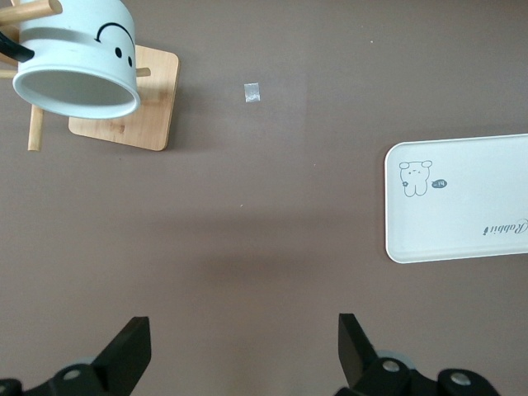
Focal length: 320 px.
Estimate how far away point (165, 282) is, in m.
0.58
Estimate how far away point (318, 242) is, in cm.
57.7
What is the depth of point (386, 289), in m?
0.59
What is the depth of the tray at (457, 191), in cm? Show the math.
Physical size ≈ 21.7 cm
Edge pixels: (453, 140), (461, 257)
Apparent size = √((461 − 453)² + (257 − 140)²) = 117 px
Depth = focal length × physical size ÷ apparent size = 320 × 21.7 ÷ 117 = 59.4 cm
